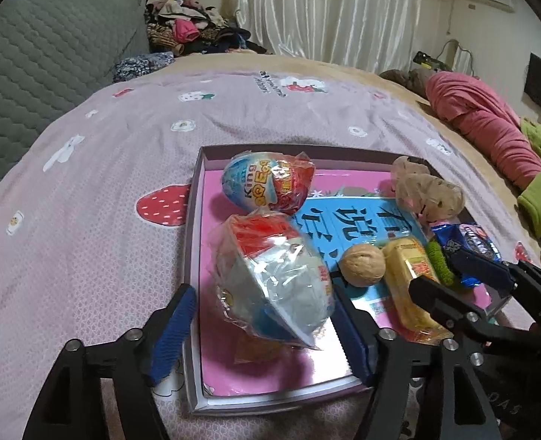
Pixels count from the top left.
> What's the distance between the lilac strawberry-print bedspread at column 117, row 180 and the plastic-wrapped egg toy at column 270, row 285? Measure in cm.
22.8 cm
> What's the distance between the point at column 141, row 194 and the point at column 310, row 168? Measure in cm.
16.6 cm
> What's the distance between the point at column 374, row 48 and the point at column 285, row 41? Measure in cm.
112.4 cm
> What's the distance between the point at column 332, row 358 and the point at column 189, row 39? Measure in cm.
162.7 cm
> Taking the lilac strawberry-print bedspread at column 117, row 180 as the closer one, how much farther is the point at column 285, row 41? Measure in cm.
152.0 cm
